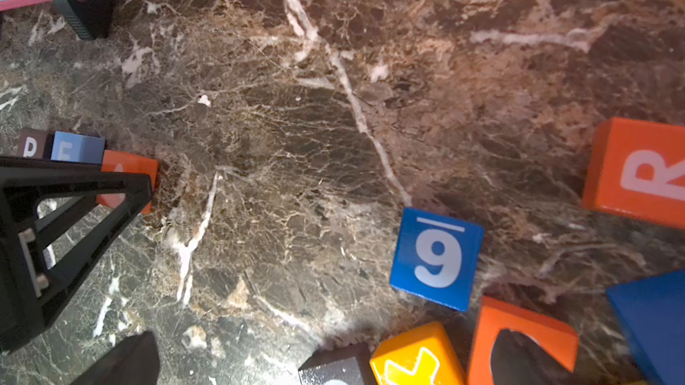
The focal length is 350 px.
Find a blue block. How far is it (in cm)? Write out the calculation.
Pixel: (438, 245)
Opposite edges: (396, 251), (475, 267)
Size in the image = sqrt((475 - 396)^2 + (267 - 251)^2) = 81 px
Real size: about 2.9 cm
Depth = focal length * real size / size in the image = 350 * 2.9 / 81 = 12.5 cm
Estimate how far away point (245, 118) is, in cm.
18.8
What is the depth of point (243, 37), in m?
0.193
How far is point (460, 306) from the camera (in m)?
0.127
